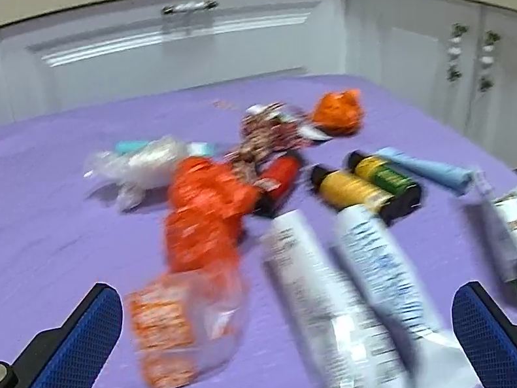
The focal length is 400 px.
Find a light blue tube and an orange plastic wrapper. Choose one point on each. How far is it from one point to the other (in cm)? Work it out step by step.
Light blue tube: at (448, 176), depth ≈ 29.9 cm
Orange plastic wrapper: at (339, 114), depth ≈ 37.1 cm
Offset across the image ≈ 9.7 cm
Depth offset = 37.1 - 29.9 = 7.2 cm
Total distance = √(offset across the image² + depth offset²) = √(9.7² + 7.2²) = 12.1 cm
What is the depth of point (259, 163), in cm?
32.4
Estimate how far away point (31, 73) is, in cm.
65.8
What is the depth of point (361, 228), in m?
0.23
